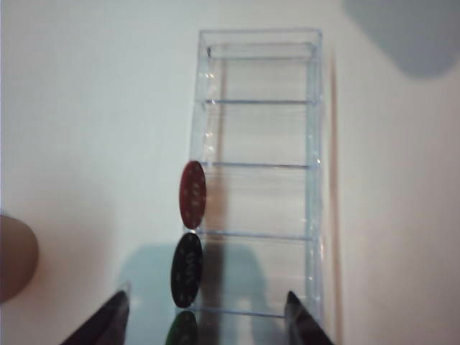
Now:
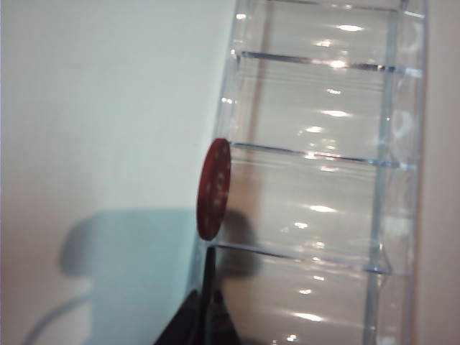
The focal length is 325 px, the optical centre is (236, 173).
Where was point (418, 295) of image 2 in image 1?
[339, 254]
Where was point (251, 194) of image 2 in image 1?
[221, 197]
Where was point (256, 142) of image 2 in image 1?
[223, 161]
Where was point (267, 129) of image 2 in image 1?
[229, 151]
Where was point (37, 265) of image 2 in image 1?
[78, 260]
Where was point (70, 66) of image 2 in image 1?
[89, 120]
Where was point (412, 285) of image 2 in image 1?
[334, 248]
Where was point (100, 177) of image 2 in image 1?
[117, 196]
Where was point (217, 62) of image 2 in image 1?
[191, 107]
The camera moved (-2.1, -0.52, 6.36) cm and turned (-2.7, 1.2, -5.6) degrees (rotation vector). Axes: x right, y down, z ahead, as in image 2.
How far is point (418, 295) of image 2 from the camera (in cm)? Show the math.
Same point in image 1: (339, 254)
Lens distortion: small
Corrected for the turn = (339, 254) rotated by (2.7, -1.2, 5.6) degrees = (323, 247)
Shift in x = 323 − 418 = -95 px
Pixels from centre = 323 − 236 = 87 px
Depth = (focal length × move right − pixels from centre × move ahead) / shift = (325 × (-2.1) − 87 × 6.36) / (-95) = (-682.5 − 553.32) / (-95) = -1235.82 / (-95) = 13.0 cm
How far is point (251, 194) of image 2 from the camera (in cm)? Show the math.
Same point in image 1: (221, 197)
Lens distortion: small
Corrected for the turn = (221, 197) rotated by (2.7, -1.2, 5.6) degrees = (213, 180)
Shift in x = 213 − 251 = -38 px
Pixels from centre = 213 − 236 = -23 px
Depth = (focal length × move right − pixels from centre × move ahead) / shift = (325 × (-2.1) − (-23) × 6.36) / (-38) = (-682.5 − (-146.28)) / (-38) = -536.22 / (-38) = 14.1 cm
